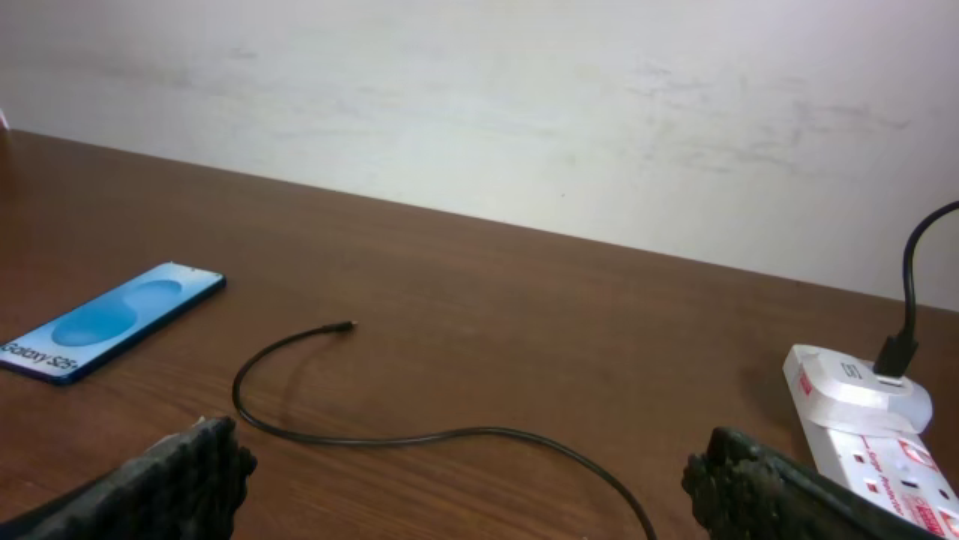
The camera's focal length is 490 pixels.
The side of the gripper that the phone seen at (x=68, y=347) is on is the left.
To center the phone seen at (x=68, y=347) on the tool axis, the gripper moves 30.6 centimetres to the left and 13.2 centimetres down.
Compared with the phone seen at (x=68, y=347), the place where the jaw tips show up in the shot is lower.
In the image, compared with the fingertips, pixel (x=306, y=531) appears lower.
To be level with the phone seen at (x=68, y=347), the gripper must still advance 23.0 centimetres.
